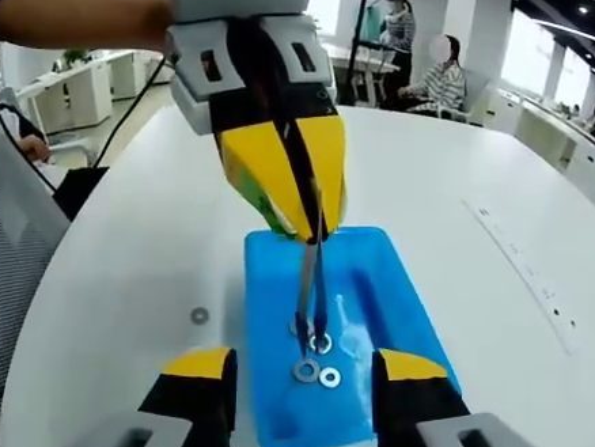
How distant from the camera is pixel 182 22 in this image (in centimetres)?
11.7

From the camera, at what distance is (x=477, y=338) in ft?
0.71

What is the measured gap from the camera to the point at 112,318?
206 mm

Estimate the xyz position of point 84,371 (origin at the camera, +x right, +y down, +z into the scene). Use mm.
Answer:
(-174, 119, 162)

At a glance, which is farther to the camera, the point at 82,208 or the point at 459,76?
the point at 459,76

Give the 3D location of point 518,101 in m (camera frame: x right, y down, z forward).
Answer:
(2.274, -1.277, 2.122)

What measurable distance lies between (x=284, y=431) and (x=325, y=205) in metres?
0.16

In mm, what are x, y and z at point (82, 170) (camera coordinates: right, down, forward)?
(-715, -174, 745)

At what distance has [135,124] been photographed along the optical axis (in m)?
2.52

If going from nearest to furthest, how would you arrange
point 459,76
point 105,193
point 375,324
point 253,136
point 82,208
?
1. point 253,136
2. point 375,324
3. point 82,208
4. point 105,193
5. point 459,76

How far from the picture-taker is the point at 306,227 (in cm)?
9.9

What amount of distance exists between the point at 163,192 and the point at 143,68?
166.79 inches

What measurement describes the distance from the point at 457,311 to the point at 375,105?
2.23m

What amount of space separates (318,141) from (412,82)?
2345 mm

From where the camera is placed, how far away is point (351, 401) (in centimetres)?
17.4

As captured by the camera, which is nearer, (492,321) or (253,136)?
(253,136)

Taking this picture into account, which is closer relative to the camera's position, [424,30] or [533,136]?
[533,136]

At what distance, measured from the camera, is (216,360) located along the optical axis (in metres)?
0.09

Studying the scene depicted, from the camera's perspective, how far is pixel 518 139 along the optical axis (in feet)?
7.11

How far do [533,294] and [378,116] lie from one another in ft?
1.91

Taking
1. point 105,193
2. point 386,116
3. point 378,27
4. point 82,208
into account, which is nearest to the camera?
point 82,208

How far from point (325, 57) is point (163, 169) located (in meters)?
0.36

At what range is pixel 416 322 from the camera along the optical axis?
18.5cm
